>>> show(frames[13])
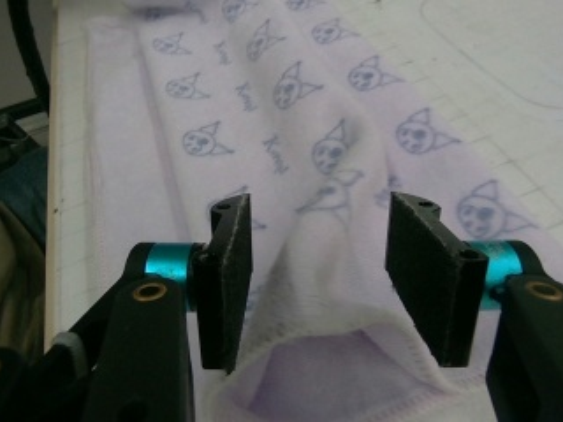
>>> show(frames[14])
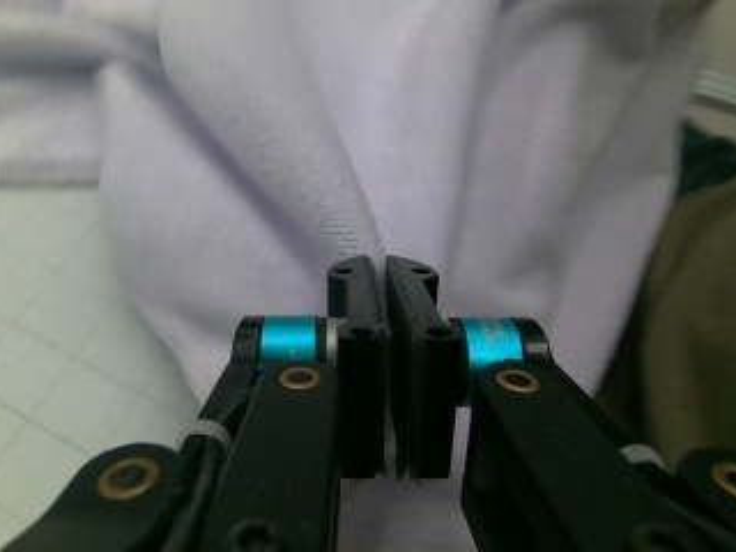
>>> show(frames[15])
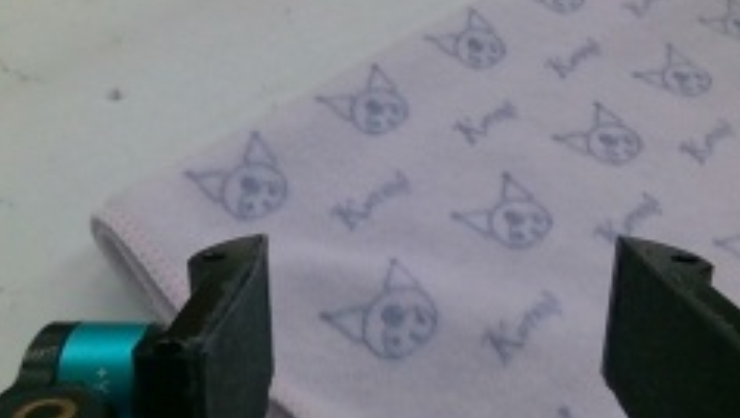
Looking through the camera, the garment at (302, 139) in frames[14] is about 13.0 cm away.
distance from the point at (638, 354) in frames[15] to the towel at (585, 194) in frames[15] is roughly 13.0 cm
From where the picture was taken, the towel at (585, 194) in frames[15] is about 21.7 cm away.
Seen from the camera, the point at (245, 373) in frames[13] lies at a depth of 13.3 cm.
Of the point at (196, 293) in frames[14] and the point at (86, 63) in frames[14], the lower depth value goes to the point at (196, 293) in frames[14].
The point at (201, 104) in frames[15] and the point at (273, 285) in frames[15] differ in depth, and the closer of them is the point at (273, 285) in frames[15].
